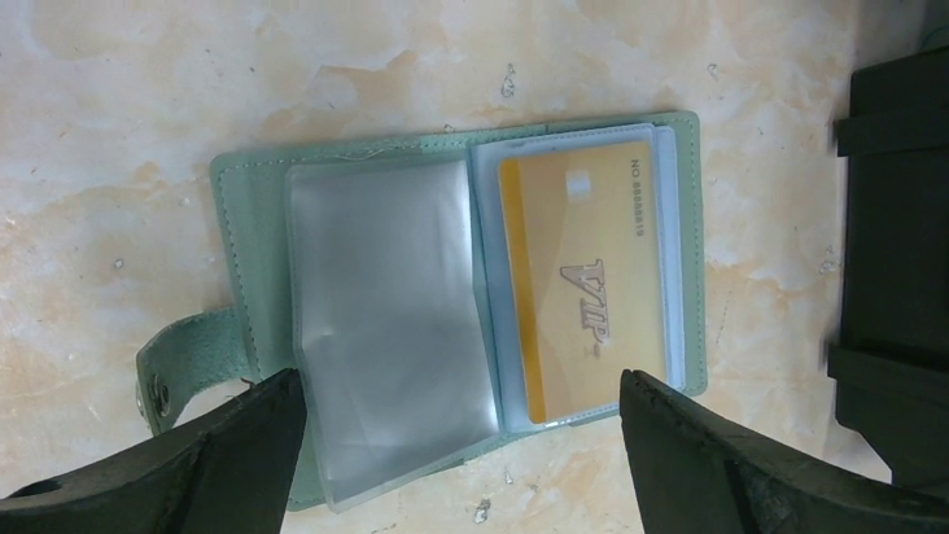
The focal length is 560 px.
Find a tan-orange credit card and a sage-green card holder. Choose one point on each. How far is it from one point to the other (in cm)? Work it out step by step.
Tan-orange credit card: at (580, 191), depth: about 17.7 cm
Sage-green card holder: at (228, 344), depth: about 16.4 cm
Offset across the image: about 11.6 cm
Depth offset = 17.7 - 16.4 = 1.3 cm
Distance = sqrt(offset across the image^2 + depth offset^2) = sqrt(11.6^2 + 1.3^2) = 11.7 cm
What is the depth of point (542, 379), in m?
0.18
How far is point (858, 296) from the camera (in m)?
0.22
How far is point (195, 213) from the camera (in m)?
0.16
